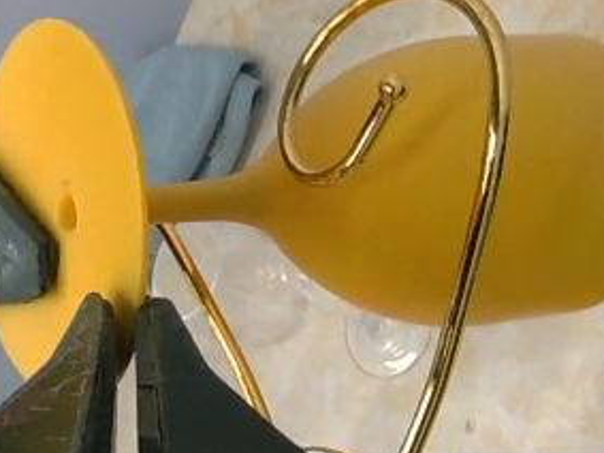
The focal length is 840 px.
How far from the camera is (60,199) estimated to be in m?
0.160

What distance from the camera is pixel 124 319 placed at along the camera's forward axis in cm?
13.7

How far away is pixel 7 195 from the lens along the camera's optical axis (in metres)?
0.170

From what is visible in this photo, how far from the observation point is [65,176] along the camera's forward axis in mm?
158

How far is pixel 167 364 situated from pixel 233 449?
2.7 cm

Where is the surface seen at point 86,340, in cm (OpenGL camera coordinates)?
(-3.0, -1.6, -11.5)

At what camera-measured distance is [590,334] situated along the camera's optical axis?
0.488m

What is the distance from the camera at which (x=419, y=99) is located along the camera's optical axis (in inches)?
7.28

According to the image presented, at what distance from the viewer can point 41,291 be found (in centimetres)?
16.2

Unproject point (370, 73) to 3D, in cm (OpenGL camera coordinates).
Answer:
(1.5, 3.5, -19.8)

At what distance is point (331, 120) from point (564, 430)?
348 millimetres

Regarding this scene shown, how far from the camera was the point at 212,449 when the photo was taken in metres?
0.081

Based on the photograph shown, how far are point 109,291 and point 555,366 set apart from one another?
0.396m

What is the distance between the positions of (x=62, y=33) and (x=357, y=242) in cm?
7.5

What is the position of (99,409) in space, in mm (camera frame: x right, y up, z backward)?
(-23, -21, -94)

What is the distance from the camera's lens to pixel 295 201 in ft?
0.597
